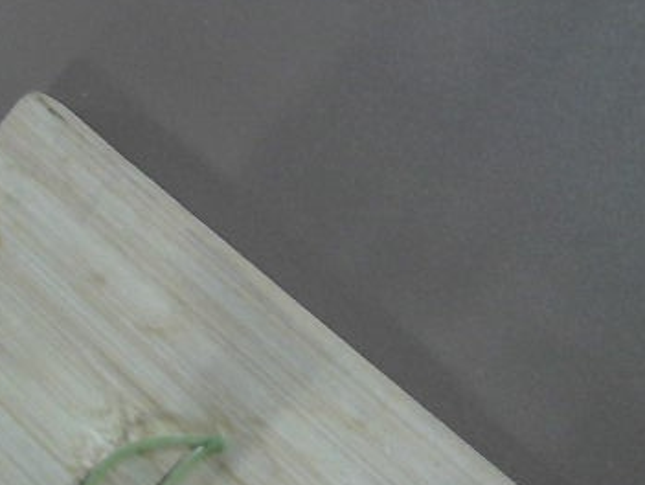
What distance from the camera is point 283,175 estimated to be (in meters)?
0.21

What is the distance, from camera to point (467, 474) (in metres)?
0.19

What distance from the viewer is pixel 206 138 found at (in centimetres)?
21.7

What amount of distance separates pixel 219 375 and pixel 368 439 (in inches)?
1.43

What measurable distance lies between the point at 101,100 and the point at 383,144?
0.245ft

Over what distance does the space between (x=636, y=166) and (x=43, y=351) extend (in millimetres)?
148

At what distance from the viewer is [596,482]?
0.672 feet

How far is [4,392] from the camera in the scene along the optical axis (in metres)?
0.20

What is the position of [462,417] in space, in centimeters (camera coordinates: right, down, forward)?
(3.3, 4.2, 20.7)

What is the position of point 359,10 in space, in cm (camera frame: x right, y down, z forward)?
(0.9, -5.9, 21.8)

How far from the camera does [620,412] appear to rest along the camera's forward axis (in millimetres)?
206

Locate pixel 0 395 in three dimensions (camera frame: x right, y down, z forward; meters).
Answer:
(-0.077, 0.037, 0.199)

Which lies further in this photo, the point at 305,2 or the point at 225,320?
the point at 305,2

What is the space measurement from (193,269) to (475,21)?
3.66 inches

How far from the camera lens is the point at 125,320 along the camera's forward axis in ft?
0.65

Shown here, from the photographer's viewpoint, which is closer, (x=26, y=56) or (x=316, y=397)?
(x=316, y=397)

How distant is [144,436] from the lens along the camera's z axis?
196 mm

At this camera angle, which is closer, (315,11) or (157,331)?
(157,331)

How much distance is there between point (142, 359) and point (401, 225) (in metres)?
0.07

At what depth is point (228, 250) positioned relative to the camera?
0.20 metres

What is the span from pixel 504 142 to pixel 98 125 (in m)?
0.10
